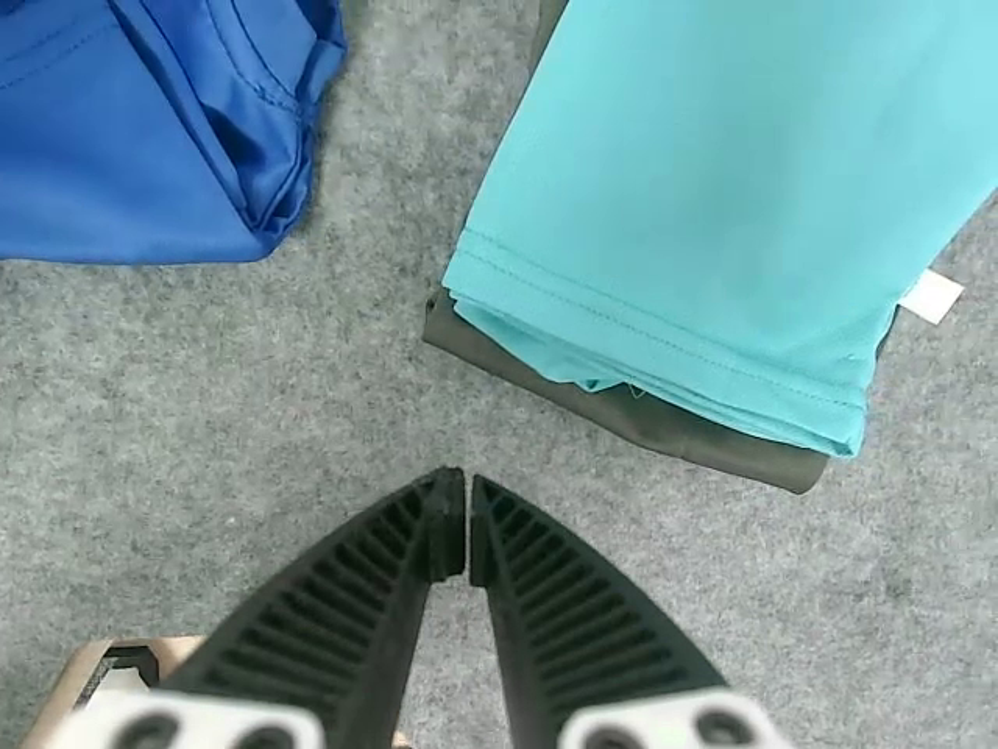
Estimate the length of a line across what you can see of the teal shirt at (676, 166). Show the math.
True size: about 13.5 cm
Edge pixels: (519, 104), (926, 266)
Size in pixels = sqrt((926 - 519)^2 + (266 - 104)^2) = 438 px
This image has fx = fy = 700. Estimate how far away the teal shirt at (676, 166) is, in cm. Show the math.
Distance from the camera = focal length * true size / size in pixels = 700 * 13.5 / 438 = 21.6 cm
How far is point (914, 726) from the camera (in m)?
0.33
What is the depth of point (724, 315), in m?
0.22
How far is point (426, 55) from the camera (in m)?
0.25
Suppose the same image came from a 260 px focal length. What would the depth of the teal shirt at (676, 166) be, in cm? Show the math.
Distance from the camera = focal length * true size / size in pixels = 260 * 13.5 / 438 = 8.0 cm
